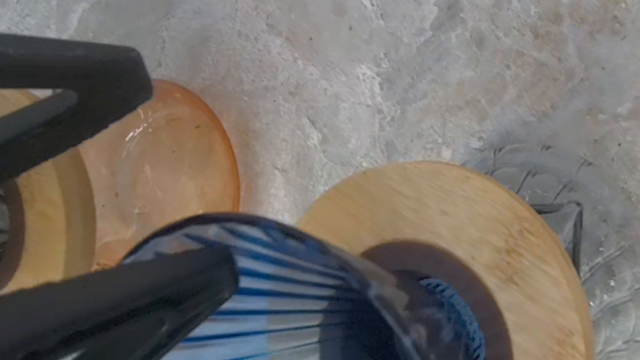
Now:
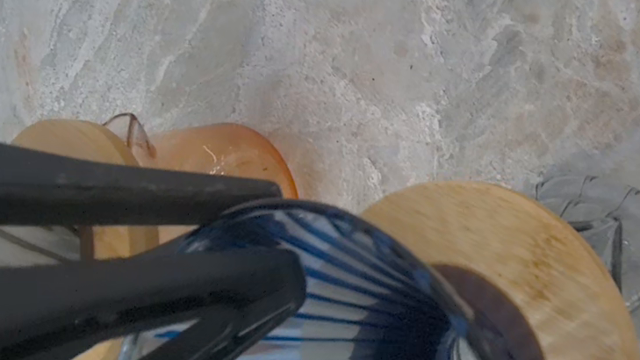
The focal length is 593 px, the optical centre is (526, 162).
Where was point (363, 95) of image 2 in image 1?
[299, 54]
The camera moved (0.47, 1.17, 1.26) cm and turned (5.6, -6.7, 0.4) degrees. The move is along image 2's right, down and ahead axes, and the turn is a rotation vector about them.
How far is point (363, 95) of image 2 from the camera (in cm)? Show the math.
Match in image 1: (299, 54)
Lens distortion: small, but non-square pixels can throw off triangulation
Depth by eye ~ 30.1 cm
